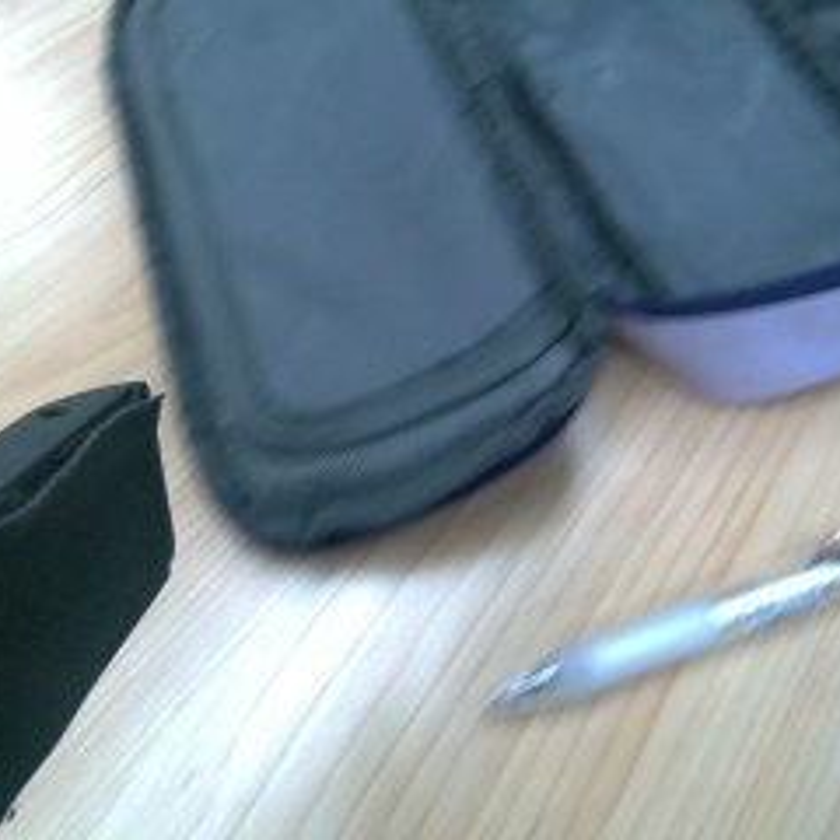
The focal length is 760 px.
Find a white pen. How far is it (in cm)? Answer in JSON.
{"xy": [712, 621], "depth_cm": 17.2}
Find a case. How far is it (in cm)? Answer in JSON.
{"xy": [470, 187], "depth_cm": 19.6}
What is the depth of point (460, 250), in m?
0.190
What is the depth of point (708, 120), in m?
0.250
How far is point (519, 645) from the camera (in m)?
0.175
